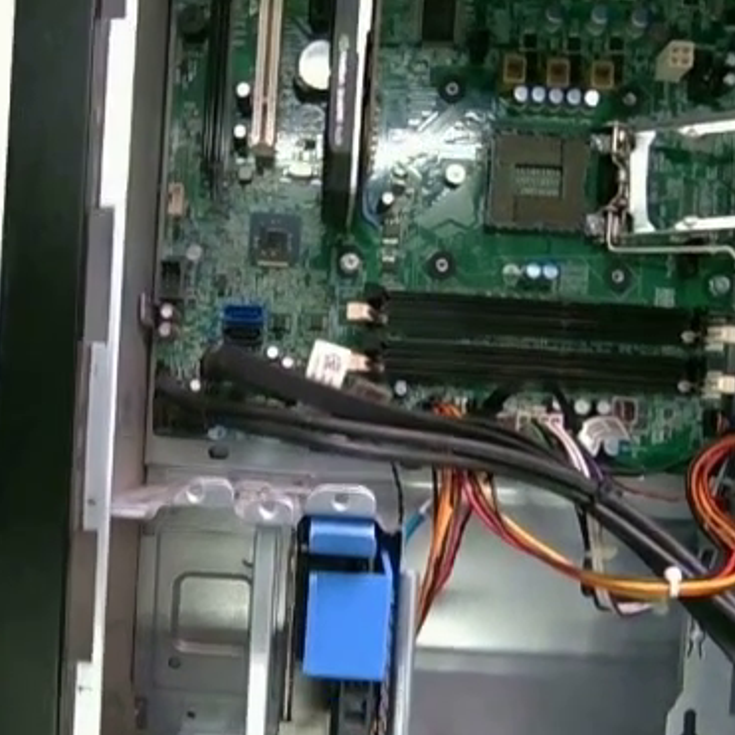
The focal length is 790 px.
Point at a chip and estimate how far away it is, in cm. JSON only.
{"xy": [539, 169], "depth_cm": 32.9}
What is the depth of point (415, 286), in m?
0.332
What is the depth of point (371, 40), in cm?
26.0
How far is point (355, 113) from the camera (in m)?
0.260
